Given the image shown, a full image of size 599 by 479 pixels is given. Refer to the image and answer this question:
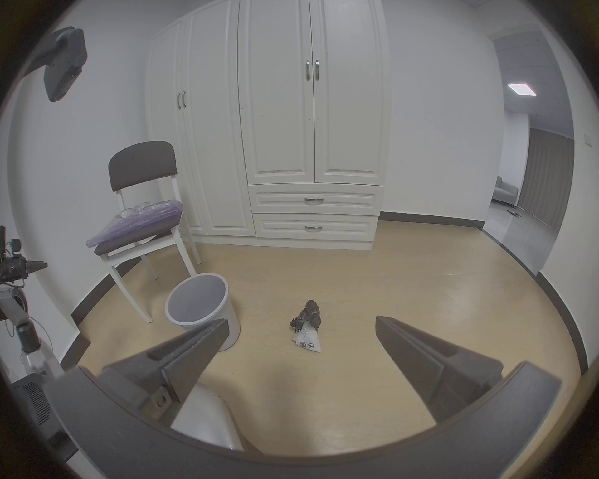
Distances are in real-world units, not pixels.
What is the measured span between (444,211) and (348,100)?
58.42 inches

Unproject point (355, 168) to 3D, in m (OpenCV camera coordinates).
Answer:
(0.297, -0.385, 0.800)

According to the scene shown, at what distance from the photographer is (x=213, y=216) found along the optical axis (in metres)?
1.066

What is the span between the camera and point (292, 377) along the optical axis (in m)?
0.437

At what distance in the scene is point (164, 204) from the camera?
0.499m

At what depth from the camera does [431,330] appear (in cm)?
51.7

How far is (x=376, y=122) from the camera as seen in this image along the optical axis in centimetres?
65.8

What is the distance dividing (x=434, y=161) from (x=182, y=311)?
2.023 meters

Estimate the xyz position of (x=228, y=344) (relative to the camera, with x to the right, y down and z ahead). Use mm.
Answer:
(-267, 392, 510)

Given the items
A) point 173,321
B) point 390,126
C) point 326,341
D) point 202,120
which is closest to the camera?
point 173,321

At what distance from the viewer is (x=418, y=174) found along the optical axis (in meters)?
1.211

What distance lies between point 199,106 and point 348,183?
993 millimetres

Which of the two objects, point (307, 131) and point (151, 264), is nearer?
point (307, 131)

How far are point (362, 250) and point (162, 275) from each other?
137.4 centimetres

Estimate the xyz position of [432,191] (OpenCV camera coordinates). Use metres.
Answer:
(1.275, -0.465, 1.254)

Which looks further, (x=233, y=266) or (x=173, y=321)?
(x=233, y=266)

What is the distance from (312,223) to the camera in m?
1.001

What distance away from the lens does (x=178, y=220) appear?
535mm

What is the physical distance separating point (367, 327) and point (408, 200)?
1.303 m

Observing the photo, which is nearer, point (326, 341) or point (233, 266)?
point (326, 341)

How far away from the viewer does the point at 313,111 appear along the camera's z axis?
678mm

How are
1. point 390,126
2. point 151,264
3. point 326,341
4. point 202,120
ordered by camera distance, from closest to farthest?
point 326,341
point 390,126
point 202,120
point 151,264

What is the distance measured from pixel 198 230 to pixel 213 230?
0.149m
